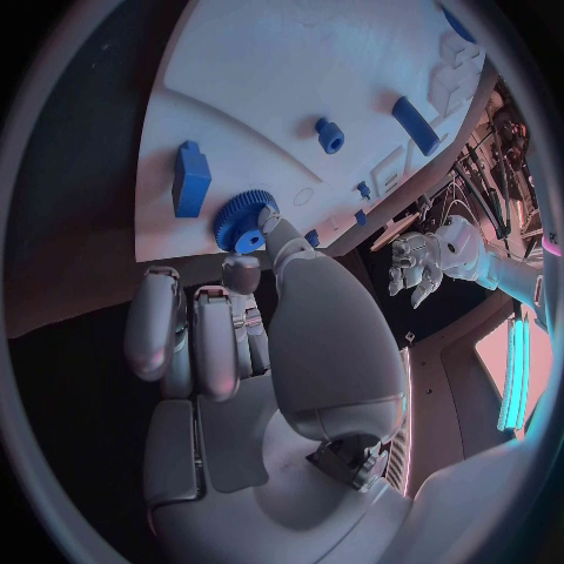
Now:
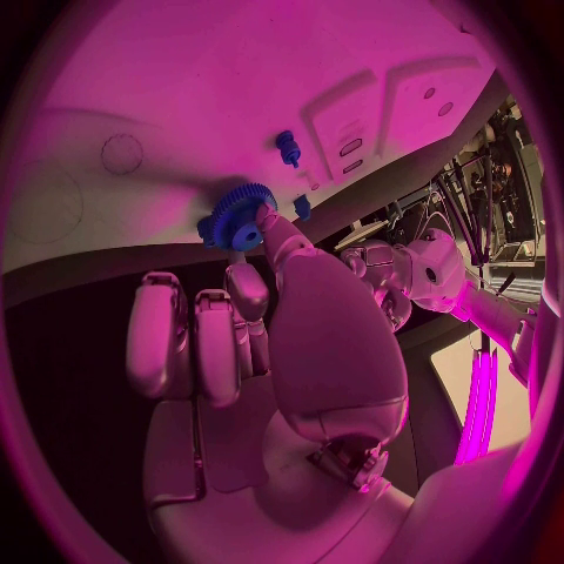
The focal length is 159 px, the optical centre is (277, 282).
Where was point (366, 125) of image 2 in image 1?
[398, 167]
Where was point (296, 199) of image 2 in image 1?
[356, 213]
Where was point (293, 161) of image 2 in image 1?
[367, 196]
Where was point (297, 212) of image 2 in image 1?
[358, 221]
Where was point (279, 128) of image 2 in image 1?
[359, 180]
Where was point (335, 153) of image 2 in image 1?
[382, 184]
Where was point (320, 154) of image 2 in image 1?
[374, 186]
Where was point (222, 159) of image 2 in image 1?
[334, 197]
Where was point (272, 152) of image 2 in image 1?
[353, 191]
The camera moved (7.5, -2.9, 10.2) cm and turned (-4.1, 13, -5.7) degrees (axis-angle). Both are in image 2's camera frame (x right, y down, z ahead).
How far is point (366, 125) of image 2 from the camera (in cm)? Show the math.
Same point in image 1: (398, 167)
Lens distortion: too large to triangulate
Depth ≈ 9.1 cm
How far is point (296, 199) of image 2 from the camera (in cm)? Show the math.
Same point in image 1: (356, 213)
Lens distortion: too large to triangulate
Depth ≈ 19.5 cm
